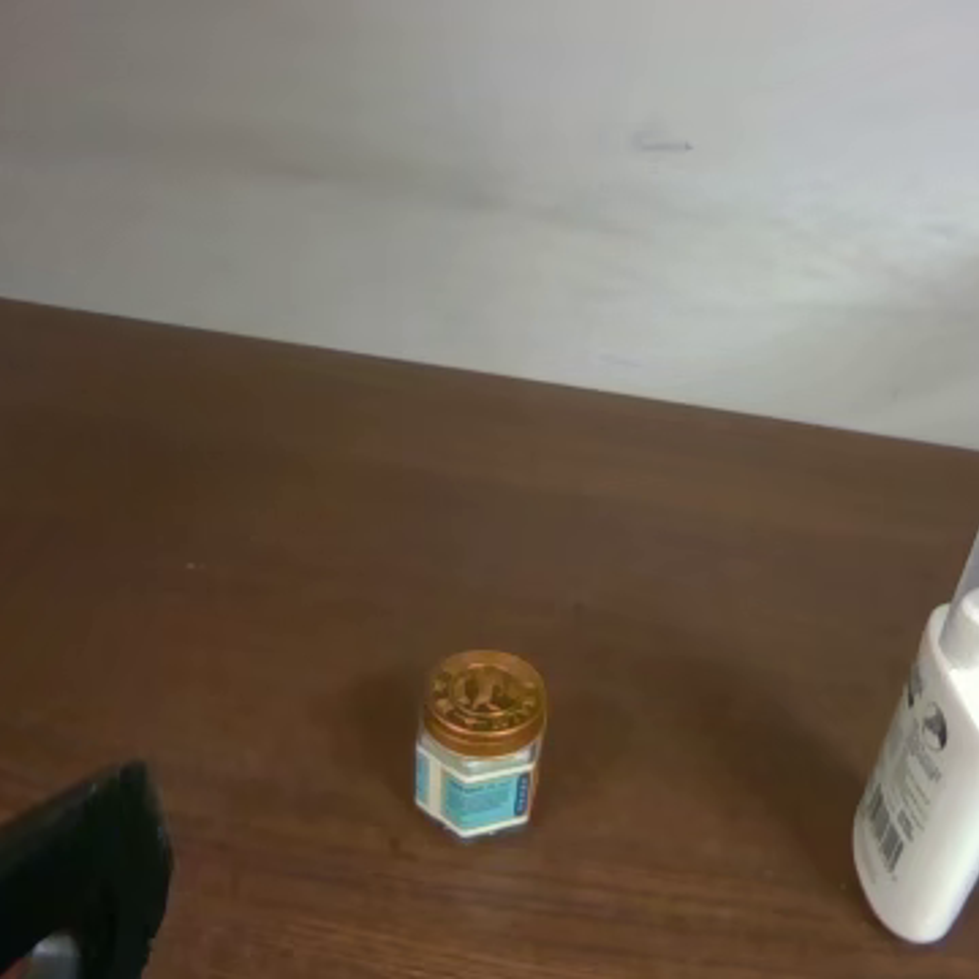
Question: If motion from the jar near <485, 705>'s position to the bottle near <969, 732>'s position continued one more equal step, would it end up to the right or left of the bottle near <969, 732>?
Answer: right

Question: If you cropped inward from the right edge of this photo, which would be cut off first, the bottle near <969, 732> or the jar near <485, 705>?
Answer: the bottle

